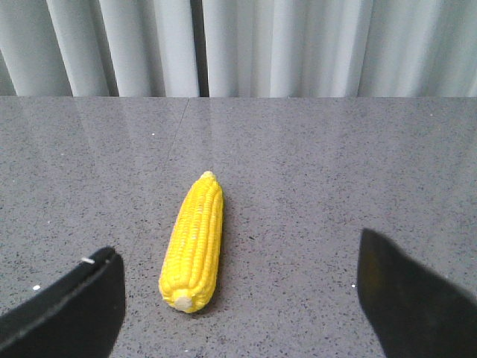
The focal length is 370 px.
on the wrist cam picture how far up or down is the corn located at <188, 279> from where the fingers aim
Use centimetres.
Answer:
down 11.7 centimeters
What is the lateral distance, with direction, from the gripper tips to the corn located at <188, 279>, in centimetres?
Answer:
left 4.3 centimeters
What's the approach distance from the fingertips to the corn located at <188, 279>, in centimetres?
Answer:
approx. 15.0 centimeters
